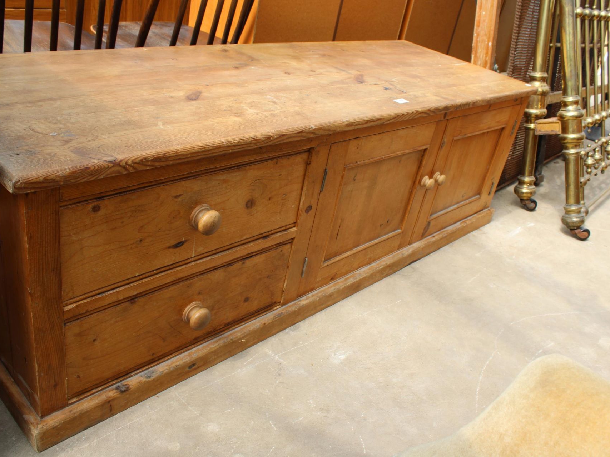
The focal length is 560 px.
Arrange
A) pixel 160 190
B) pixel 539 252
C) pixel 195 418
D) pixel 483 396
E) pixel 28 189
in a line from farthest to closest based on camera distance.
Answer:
pixel 539 252
pixel 483 396
pixel 195 418
pixel 160 190
pixel 28 189

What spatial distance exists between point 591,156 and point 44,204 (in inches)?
96.5

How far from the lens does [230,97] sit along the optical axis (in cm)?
137

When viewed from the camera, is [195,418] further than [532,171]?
No

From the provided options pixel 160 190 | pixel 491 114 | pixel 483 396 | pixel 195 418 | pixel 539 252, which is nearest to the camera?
pixel 160 190

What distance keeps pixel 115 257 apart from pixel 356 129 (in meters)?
0.71

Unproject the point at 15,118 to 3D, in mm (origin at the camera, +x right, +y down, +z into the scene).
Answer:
(-551, -209, 1050)

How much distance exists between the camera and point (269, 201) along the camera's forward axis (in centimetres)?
139

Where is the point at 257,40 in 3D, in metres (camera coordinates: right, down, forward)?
(-0.17, -0.68, 2.03)

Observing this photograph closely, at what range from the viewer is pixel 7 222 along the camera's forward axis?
3.34 ft

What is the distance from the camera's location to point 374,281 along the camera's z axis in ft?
6.59

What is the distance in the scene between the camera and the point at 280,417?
1.41 metres

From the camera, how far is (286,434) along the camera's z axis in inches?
54.0

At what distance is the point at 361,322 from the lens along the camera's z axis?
5.94 ft

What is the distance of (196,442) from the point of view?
131cm

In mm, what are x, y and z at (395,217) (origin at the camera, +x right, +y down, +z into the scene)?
(313, -39, 1936)

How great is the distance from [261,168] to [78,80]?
465mm

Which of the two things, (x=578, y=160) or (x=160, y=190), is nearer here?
(x=160, y=190)

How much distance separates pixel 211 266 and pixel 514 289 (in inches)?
51.2

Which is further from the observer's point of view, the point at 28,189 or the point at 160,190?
the point at 160,190

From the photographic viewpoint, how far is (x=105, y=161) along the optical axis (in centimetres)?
97

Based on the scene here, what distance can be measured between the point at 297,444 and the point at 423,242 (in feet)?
3.48

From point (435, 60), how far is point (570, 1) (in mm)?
703
